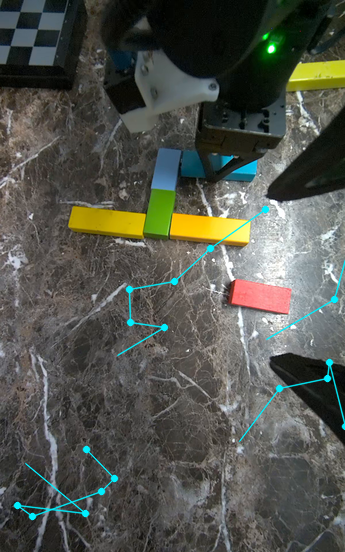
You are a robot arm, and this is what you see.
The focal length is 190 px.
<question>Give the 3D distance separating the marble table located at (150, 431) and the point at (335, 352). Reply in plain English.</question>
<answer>Straight-line distance, the marble table located at (150, 431) to the point at (335, 352): 218 mm.</answer>
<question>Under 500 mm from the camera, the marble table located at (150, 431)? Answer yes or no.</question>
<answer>yes</answer>
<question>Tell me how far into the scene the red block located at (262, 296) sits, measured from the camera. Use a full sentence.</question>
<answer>Relative to the camera, the red block located at (262, 296) sits at a depth of 222 mm.</answer>
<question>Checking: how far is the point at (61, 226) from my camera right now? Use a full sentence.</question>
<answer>In camera coordinates, the point at (61, 226) has a depth of 262 mm.</answer>
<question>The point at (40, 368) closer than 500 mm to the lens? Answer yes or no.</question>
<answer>yes</answer>
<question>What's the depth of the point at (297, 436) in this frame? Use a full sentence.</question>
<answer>The camera depth at the point at (297, 436) is 211 mm.</answer>
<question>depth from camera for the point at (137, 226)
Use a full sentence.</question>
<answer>The photo places the point at (137, 226) at a depth of 242 mm.</answer>
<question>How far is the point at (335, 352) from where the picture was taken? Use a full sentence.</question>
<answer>The camera depth at the point at (335, 352) is 223 mm.</answer>
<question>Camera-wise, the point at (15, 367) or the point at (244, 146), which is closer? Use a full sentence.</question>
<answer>From the camera's viewpoint, the closer of the point at (15, 367) and the point at (244, 146) is the point at (244, 146).</answer>
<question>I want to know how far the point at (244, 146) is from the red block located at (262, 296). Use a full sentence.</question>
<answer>From the point at (244, 146) to the red block located at (262, 296) it is 153 mm.</answer>
